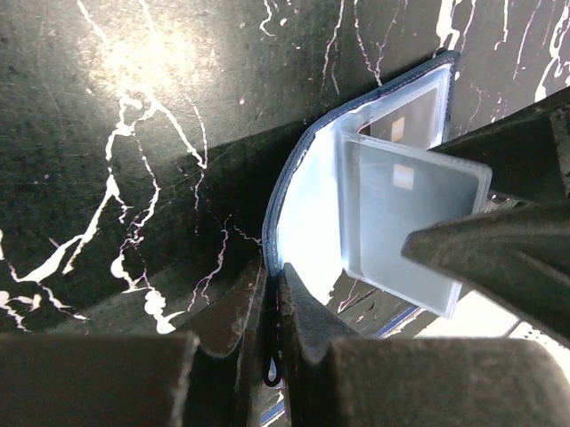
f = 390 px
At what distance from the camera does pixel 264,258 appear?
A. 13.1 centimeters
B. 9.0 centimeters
A
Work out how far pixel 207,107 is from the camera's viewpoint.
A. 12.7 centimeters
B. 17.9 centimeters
A
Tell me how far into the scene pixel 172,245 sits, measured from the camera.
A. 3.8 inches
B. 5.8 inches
B
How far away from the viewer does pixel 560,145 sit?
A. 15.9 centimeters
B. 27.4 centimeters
A
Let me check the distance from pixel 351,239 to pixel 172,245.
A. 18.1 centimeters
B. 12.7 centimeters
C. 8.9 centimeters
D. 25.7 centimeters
C
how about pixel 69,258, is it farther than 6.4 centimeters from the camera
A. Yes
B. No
A
